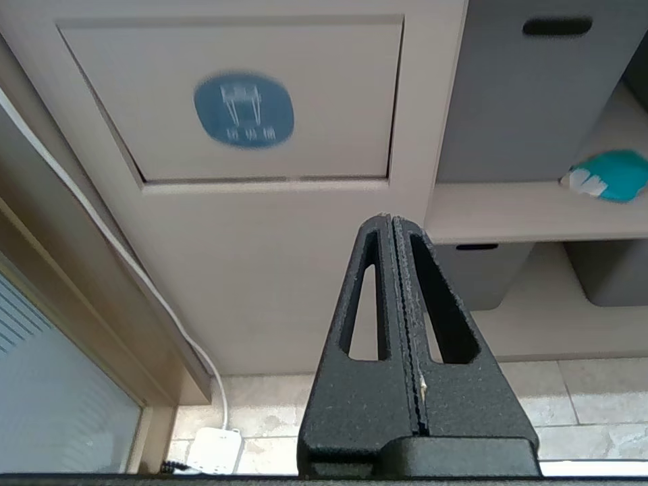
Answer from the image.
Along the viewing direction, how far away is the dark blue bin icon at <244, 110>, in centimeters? 46.8cm or so.
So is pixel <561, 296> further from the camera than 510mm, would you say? yes
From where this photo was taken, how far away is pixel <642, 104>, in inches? Around 32.1in.
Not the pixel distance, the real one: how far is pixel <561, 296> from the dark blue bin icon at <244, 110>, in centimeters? That's roughly 90.9cm.
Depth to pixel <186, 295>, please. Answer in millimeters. Close to 718mm.
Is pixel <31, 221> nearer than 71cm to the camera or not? yes
